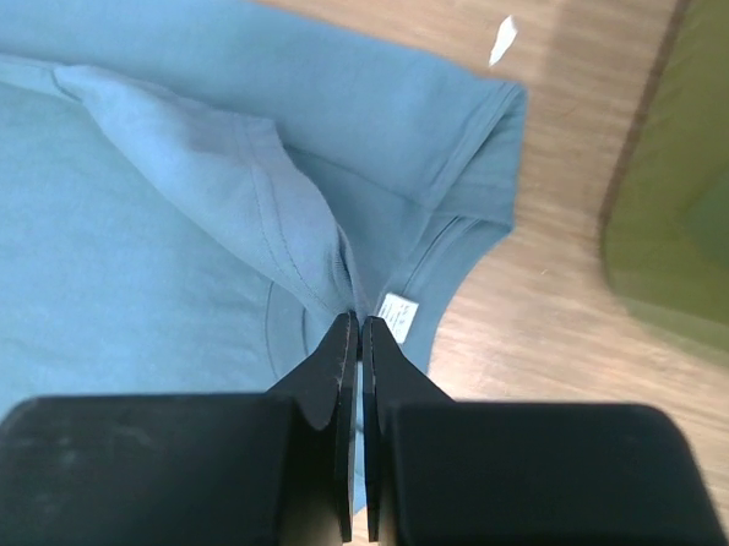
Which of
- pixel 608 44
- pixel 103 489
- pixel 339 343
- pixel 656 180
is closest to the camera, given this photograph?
pixel 103 489

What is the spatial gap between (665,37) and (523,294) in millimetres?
178

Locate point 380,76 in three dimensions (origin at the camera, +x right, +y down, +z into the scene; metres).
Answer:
(0.010, -0.120, 0.290)

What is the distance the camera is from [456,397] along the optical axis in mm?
301

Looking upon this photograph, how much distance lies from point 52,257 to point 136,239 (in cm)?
5.6

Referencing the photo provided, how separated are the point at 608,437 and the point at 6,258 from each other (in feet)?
1.188

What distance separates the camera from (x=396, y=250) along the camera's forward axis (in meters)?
0.296

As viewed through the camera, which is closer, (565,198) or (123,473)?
(123,473)

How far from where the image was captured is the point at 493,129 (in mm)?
290

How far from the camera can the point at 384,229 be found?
0.295 metres

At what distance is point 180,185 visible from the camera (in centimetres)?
21.7

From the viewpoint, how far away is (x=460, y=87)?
28.9 centimetres

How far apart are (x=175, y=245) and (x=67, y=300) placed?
7.8cm

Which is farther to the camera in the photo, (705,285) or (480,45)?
(480,45)

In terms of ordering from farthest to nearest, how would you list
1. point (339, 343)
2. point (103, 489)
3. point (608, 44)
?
point (608, 44) > point (339, 343) > point (103, 489)

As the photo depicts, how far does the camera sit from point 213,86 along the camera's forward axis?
29.2cm

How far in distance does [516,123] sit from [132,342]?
0.901ft

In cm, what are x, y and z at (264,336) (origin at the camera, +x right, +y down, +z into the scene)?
(-6.3, 3.9, 30.1)

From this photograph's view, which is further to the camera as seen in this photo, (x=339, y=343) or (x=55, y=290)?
(x=55, y=290)

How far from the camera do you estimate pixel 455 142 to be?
0.291 m

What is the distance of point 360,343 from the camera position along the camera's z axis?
123 mm

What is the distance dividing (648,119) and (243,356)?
10.83 inches

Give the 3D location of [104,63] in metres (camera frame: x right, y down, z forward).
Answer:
(-0.160, -0.129, 0.293)
